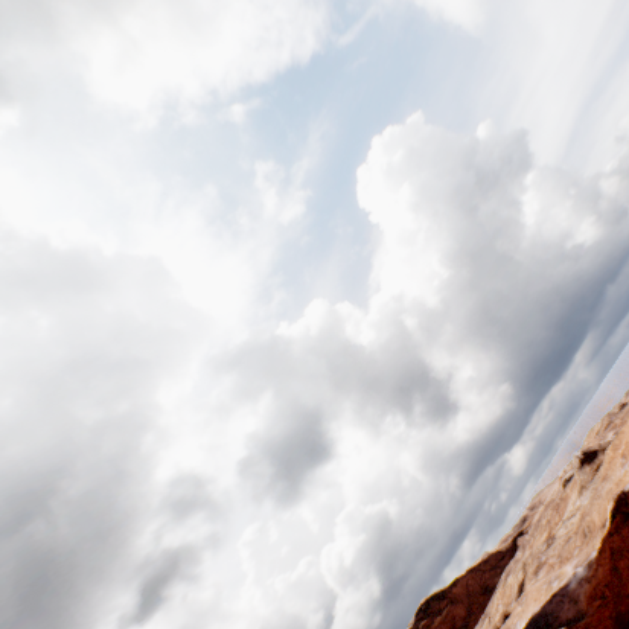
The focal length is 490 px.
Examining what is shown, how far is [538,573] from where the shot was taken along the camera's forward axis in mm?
31500

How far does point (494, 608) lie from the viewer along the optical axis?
119ft

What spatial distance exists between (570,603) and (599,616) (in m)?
1.41

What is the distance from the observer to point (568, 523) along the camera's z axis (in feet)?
114

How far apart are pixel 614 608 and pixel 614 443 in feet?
47.4

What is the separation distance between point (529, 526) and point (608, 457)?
1840 inches

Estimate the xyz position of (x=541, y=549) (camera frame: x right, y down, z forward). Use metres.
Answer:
(17.56, 18.11, 34.51)

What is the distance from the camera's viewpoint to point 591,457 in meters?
45.8

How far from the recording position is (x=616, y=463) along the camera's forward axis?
1234 inches

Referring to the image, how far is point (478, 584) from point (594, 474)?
3071cm

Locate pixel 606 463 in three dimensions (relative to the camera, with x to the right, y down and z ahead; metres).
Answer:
(21.95, 11.24, 33.31)

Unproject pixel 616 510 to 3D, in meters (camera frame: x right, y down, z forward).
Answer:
(17.20, 11.22, 25.12)

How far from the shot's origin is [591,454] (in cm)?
4600

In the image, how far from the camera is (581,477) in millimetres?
46063

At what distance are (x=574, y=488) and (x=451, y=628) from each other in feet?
91.3

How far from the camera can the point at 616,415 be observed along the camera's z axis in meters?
63.0

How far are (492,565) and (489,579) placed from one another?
234 centimetres

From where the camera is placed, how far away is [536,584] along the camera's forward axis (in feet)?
90.8

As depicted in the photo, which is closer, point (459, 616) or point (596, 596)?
point (596, 596)
